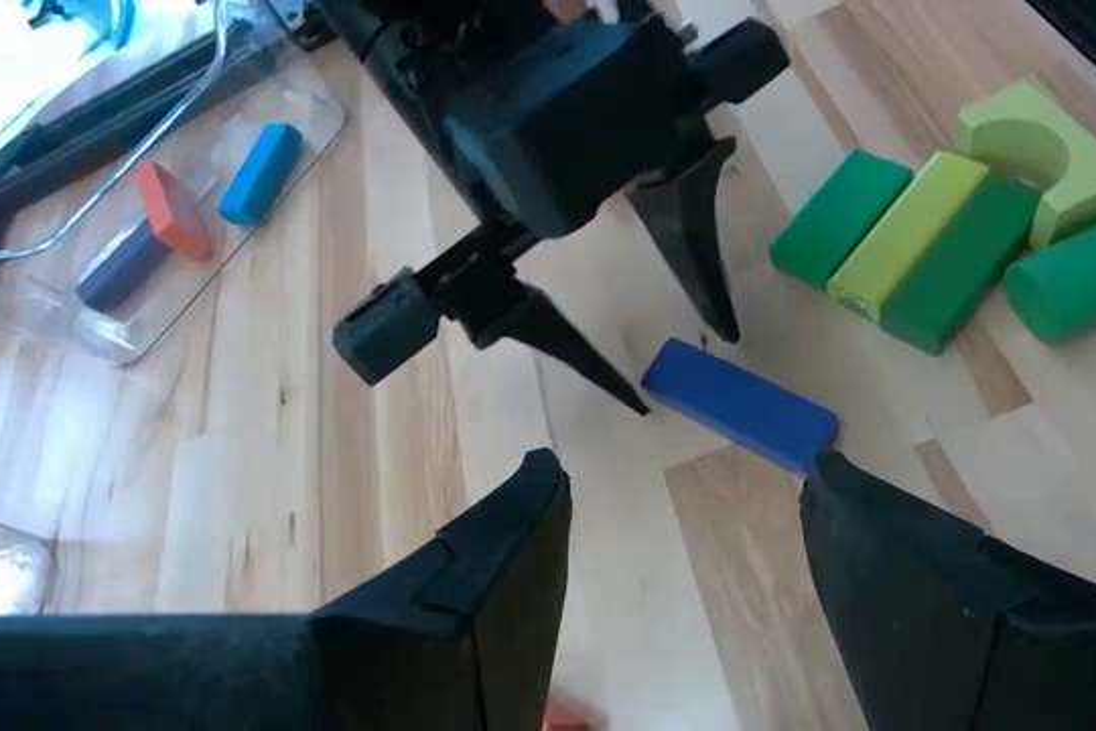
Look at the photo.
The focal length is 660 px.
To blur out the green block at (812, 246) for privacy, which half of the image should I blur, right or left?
right
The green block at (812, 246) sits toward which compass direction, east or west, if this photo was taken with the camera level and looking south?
west
